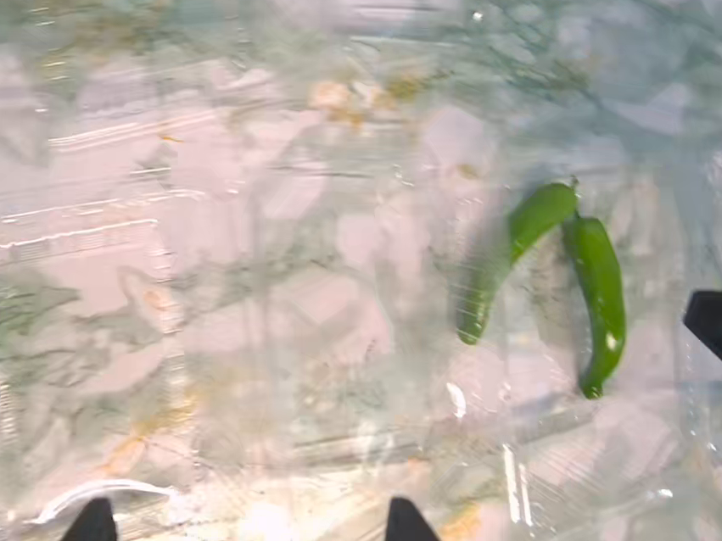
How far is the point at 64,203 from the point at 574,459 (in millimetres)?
331

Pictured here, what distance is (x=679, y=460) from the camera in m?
0.444

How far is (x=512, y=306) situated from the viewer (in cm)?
36.4

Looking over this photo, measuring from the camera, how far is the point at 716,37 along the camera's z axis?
0.440m

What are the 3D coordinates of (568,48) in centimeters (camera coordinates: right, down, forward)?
(12.0, -12.8, 37.3)

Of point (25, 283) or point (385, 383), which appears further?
point (385, 383)

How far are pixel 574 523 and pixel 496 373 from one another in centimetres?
10.8

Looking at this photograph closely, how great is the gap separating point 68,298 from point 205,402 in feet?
0.265

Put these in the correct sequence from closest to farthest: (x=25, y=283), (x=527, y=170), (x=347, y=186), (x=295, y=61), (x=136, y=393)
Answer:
(x=25, y=283) → (x=136, y=393) → (x=295, y=61) → (x=347, y=186) → (x=527, y=170)

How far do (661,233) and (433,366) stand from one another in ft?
0.621

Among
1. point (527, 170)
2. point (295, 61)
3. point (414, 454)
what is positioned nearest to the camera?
point (295, 61)

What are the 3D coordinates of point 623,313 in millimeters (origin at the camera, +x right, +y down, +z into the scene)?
(147, 21, 382)

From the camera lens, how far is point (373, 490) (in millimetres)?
324

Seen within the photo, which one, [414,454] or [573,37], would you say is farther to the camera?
[573,37]

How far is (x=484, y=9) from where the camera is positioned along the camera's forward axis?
33.8 centimetres

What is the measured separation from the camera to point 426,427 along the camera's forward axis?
339 mm

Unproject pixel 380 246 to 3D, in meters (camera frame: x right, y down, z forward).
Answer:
(0.008, -0.013, 0.315)

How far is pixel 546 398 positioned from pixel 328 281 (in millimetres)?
161

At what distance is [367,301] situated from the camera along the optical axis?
0.314 meters

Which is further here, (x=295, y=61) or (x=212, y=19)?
(x=295, y=61)

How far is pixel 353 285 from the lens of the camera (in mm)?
308

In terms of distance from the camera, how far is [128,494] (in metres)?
0.256

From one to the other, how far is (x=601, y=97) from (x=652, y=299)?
12.8 cm
